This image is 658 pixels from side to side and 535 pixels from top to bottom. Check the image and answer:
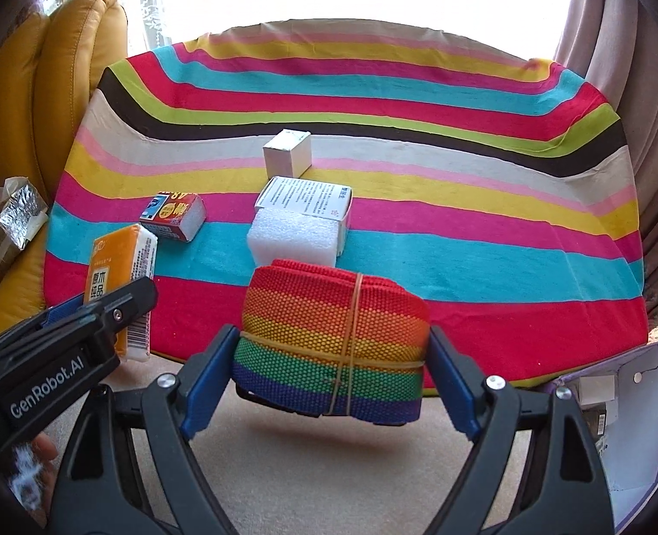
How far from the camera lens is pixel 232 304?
0.18 metres

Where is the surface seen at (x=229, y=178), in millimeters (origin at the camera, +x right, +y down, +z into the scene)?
(-109, -96, 266)

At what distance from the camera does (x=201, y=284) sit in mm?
192

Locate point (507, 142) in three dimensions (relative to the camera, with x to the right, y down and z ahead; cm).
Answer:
(29.8, -20.5, 33.4)

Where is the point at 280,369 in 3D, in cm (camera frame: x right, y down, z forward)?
(-1.7, 3.7, 9.0)

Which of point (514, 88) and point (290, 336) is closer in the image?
point (290, 336)

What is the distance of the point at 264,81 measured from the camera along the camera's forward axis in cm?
39.5

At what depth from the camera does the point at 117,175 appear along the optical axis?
271 millimetres

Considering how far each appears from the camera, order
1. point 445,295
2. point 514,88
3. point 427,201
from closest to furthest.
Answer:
point 445,295 → point 427,201 → point 514,88

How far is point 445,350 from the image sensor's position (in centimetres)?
9.2

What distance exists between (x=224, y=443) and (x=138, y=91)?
1.624 ft

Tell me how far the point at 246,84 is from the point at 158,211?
34.4 cm

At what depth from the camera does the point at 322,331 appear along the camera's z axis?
9.2cm

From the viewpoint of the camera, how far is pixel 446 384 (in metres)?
0.08

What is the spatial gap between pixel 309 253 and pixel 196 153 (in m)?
0.26

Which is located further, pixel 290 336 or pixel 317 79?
pixel 317 79

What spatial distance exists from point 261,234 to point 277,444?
0.13m

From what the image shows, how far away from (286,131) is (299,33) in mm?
348

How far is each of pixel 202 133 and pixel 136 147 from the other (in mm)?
111

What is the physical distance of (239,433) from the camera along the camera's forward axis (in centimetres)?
13.0

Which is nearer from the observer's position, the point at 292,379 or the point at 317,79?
the point at 292,379

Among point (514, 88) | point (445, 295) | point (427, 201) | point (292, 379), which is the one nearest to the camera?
point (292, 379)

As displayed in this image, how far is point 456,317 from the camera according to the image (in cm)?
17.4
